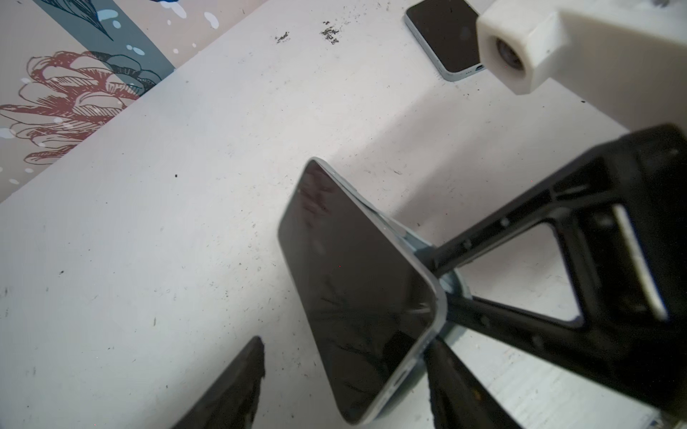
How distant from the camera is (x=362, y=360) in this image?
10.8 cm

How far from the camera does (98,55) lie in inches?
16.36

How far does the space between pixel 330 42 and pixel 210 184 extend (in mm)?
272

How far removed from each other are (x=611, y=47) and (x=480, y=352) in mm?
178

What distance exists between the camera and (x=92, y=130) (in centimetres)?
46.7

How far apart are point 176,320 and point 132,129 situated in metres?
0.36

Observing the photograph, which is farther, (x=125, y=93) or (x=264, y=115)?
(x=125, y=93)

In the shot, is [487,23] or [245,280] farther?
[245,280]

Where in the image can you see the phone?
(353,282)

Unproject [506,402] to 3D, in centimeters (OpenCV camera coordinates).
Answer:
(11.0, 12.1, 16.3)

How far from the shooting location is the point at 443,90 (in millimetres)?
284

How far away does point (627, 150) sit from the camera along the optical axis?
0.06 meters

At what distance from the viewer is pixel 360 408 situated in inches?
4.18

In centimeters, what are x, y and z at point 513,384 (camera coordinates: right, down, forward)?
(11.7, 11.2, 16.5)

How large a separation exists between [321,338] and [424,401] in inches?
4.10

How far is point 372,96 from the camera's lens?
309 mm

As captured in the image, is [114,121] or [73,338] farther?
[114,121]

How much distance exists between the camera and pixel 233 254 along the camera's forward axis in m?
0.27
